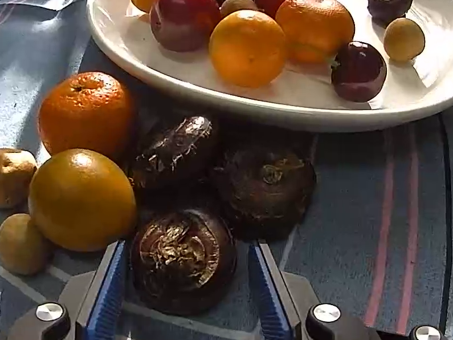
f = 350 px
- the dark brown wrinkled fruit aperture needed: 1.4 inches.
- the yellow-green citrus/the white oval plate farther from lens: The white oval plate.
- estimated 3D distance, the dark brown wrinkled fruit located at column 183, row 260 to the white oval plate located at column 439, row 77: 6.6 inches.
